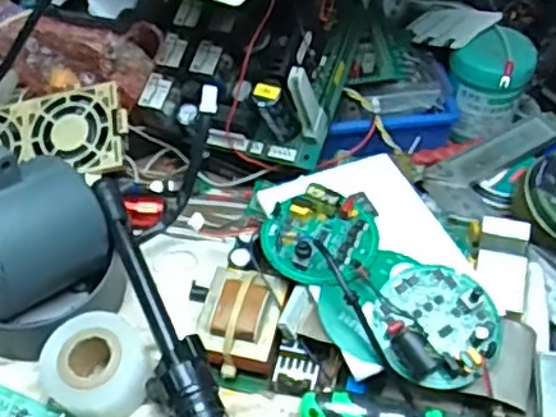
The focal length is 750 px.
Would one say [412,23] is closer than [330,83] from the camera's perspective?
No

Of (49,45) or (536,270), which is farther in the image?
(49,45)

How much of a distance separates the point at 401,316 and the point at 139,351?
0.504 feet

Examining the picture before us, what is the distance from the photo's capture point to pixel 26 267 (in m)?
0.42

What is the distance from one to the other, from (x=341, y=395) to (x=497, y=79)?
0.27 meters

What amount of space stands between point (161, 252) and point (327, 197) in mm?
123

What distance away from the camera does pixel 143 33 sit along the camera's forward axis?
53.3cm

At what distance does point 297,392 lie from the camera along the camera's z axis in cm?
44.3

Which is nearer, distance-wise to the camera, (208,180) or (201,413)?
(201,413)

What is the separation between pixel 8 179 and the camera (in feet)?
1.39

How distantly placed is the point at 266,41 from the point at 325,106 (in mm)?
60

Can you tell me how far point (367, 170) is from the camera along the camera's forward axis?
1.652ft

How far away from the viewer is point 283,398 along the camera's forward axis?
1.442ft

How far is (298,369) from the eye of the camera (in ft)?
1.44

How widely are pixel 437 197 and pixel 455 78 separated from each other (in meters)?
0.10

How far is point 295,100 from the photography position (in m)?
0.48

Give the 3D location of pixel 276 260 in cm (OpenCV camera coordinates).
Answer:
(-0.1, 3.1, 45.5)

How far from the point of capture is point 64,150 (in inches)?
20.43

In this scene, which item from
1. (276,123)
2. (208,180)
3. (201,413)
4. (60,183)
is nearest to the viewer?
(201,413)

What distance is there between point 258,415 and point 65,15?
12.05 inches

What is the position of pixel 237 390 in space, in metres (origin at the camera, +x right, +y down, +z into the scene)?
(-0.025, 0.110, 0.450)

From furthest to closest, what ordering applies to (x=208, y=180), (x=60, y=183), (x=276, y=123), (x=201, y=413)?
(x=208, y=180) > (x=276, y=123) > (x=60, y=183) > (x=201, y=413)

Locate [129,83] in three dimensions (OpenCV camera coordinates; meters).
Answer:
(-0.104, -0.087, 0.524)
